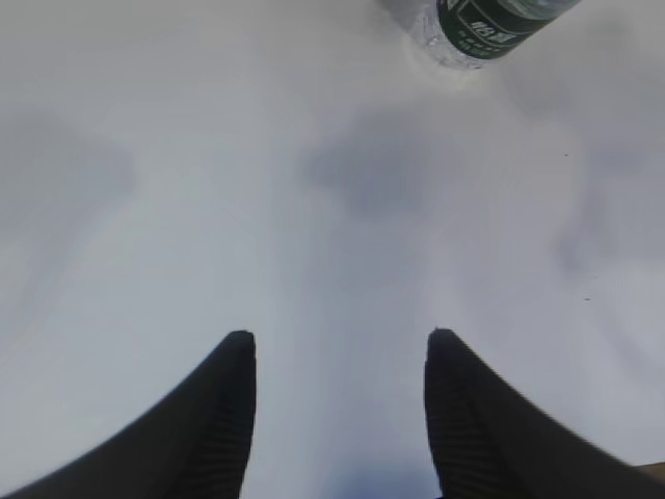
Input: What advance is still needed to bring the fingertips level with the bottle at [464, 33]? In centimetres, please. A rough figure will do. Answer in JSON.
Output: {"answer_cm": 21}
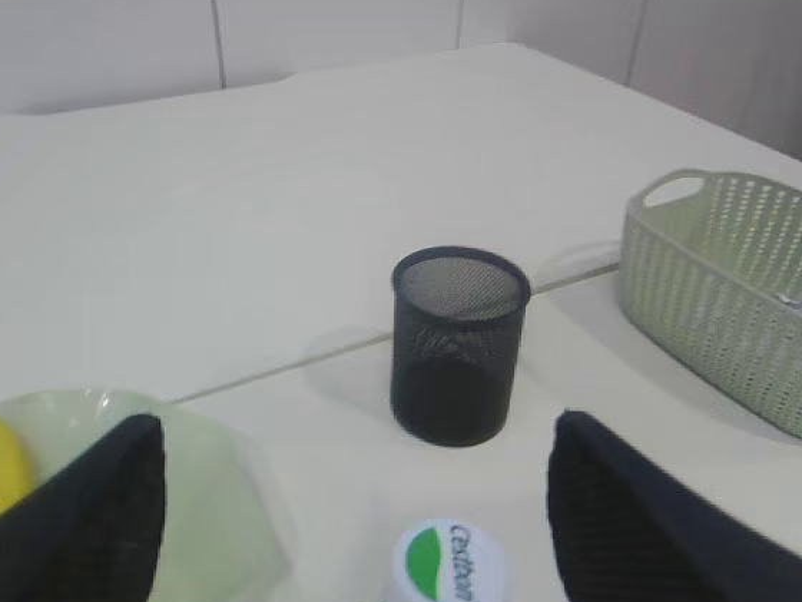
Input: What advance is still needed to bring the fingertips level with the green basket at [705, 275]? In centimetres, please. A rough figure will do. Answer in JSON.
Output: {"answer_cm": 33}
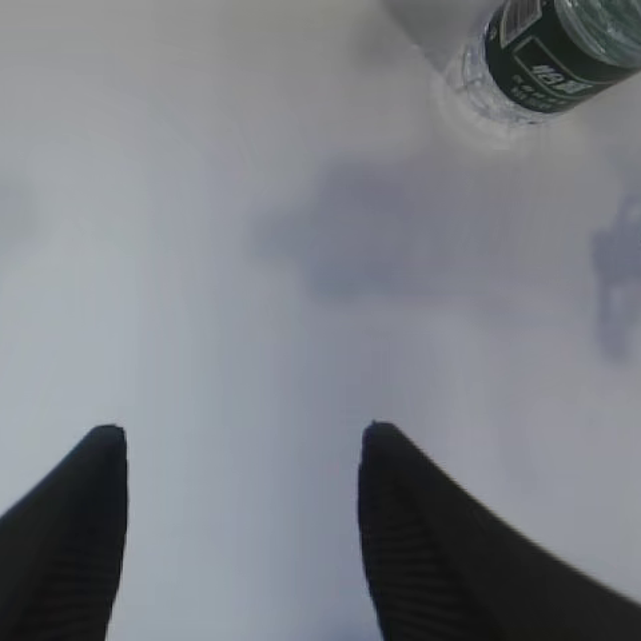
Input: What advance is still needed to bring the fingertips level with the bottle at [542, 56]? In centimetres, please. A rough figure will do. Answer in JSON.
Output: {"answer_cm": 18}
